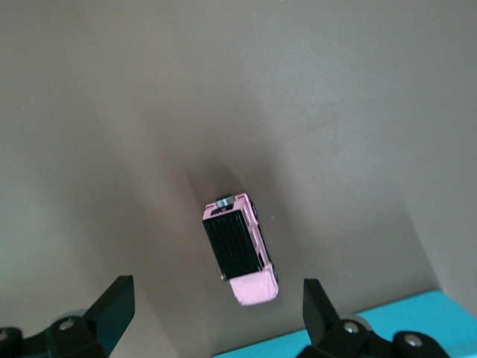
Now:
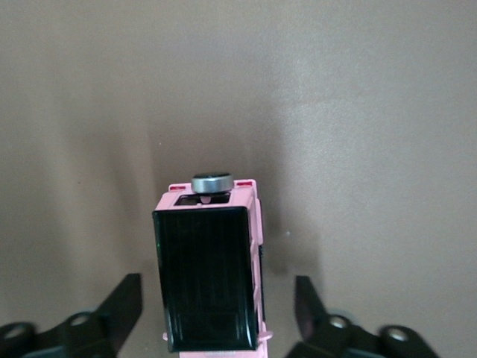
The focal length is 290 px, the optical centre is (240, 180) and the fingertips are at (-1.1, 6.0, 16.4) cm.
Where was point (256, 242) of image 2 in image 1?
[252, 222]
